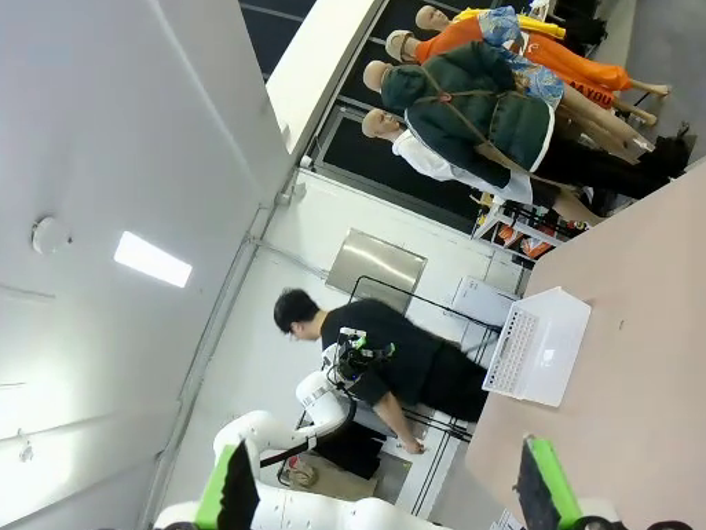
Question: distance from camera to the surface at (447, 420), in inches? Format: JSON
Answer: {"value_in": 162.0}

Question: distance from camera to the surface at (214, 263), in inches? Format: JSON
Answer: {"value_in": 138.4}

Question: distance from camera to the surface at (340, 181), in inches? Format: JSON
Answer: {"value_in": 178.4}

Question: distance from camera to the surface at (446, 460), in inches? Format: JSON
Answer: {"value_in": 159.9}

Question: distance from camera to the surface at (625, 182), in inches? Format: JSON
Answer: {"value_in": 81.5}

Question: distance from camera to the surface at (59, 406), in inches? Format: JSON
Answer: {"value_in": 84.5}

